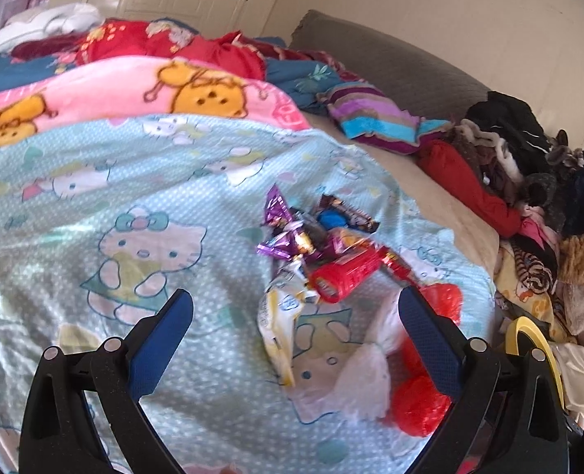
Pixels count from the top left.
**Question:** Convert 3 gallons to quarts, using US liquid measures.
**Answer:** 3 US gallons is 12 quarts.

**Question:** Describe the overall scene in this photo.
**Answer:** A bed with a light blue cartoon-cat sheet has a small heap of wrappers and thin plastic bags on it, with the dark fingers of a gripper reaching in from the bottom. Colourful blankets and a striped pillow lie towards the back. Clothes are piled up on the right.

**Question:** Is the red bag at pixel column 420, row 402 in front of the spot at column 455, row 50, as seen from the camera? Return a boolean.
**Answer:** true

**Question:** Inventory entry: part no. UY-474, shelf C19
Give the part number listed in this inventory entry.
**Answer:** UY-474

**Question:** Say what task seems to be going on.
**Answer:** The gripper seems to be picking up wrappers and plastic bags from the bed.

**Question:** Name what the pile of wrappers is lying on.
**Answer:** A light blue patterned bed sheet

